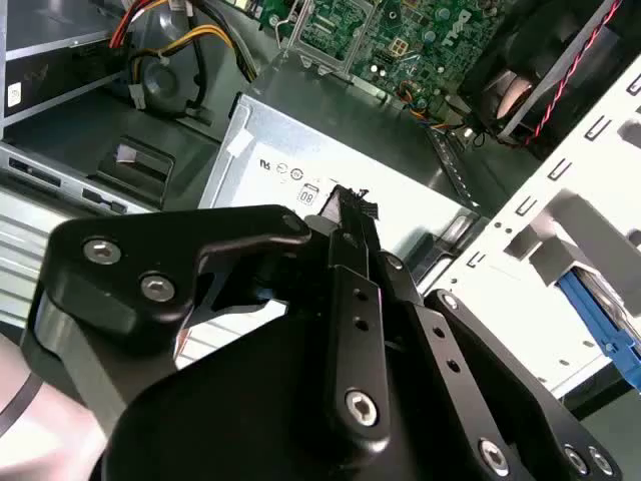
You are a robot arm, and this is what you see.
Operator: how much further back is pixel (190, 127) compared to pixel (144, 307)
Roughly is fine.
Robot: 28cm
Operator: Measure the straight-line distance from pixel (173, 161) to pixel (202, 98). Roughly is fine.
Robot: 14cm
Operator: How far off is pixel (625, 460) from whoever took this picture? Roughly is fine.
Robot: 154cm
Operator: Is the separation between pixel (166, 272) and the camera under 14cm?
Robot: Yep
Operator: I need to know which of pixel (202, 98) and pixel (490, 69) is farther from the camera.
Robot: Pixel (202, 98)
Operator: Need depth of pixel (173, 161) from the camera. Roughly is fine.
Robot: 21cm
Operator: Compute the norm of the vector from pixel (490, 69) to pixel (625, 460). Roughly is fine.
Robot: 196cm
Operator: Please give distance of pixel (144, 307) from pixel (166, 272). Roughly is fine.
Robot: 1cm
